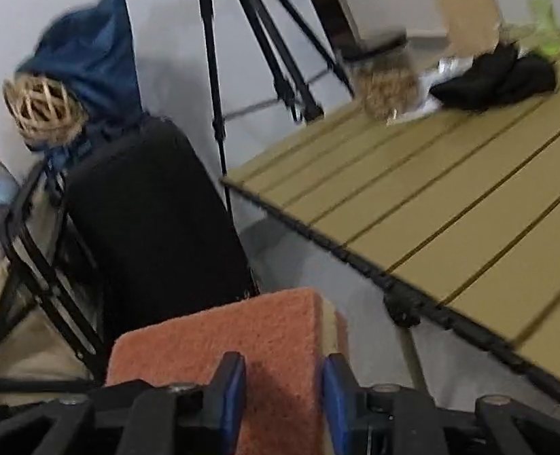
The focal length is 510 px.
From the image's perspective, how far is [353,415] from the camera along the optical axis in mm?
97

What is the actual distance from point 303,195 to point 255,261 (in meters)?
0.949

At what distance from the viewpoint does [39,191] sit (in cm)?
98.5

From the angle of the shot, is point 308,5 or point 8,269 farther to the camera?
point 308,5

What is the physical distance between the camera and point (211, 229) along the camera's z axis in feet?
3.218

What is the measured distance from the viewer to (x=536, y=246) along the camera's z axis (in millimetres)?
304

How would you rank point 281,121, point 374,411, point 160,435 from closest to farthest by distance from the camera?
point 160,435 < point 374,411 < point 281,121

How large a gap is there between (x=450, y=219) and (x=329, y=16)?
11.418 ft

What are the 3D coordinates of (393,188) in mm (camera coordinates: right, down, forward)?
(102, -36, 449)

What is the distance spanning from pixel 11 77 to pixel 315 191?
0.925 meters

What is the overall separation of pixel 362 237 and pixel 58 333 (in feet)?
1.759

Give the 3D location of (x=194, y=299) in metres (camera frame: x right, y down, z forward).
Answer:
(-0.170, 0.142, 0.990)

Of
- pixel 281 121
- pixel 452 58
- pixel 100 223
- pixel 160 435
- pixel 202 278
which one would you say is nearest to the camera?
pixel 160 435

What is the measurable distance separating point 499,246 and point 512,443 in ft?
0.908

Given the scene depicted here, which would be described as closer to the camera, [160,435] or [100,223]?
[160,435]

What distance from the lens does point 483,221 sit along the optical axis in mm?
351

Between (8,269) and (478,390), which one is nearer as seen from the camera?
(8,269)

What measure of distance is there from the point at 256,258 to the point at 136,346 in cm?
128.5

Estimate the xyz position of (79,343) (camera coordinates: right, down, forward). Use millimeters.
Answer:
(-317, 181, 741)

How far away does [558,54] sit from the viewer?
55.6 centimetres

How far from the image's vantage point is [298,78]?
91.5 centimetres

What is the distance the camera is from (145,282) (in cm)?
95.0

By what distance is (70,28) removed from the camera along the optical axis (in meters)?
0.947
